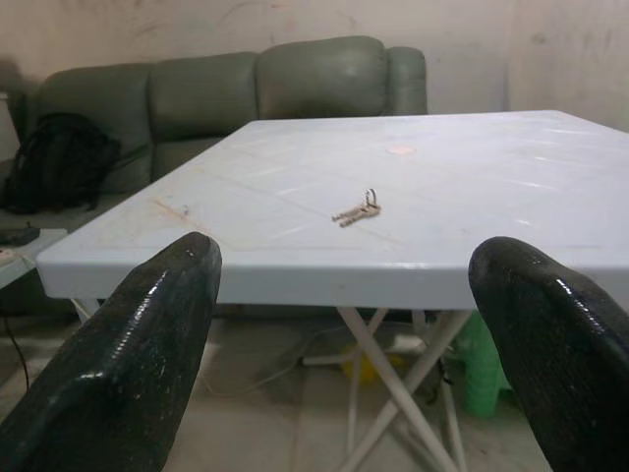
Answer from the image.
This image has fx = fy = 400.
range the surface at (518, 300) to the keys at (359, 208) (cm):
35.9
